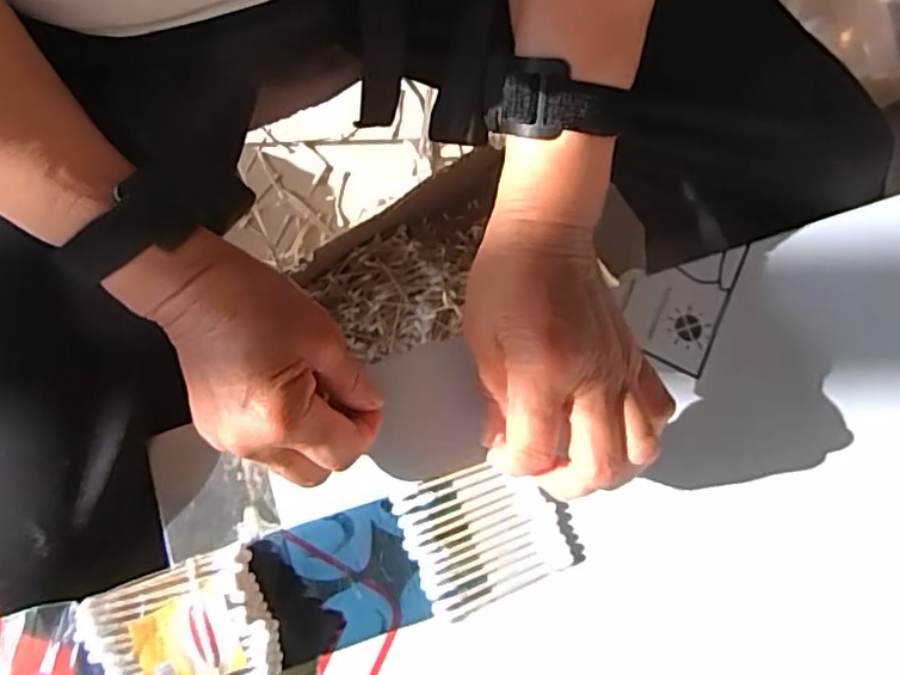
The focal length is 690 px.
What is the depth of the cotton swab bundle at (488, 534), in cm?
34.7
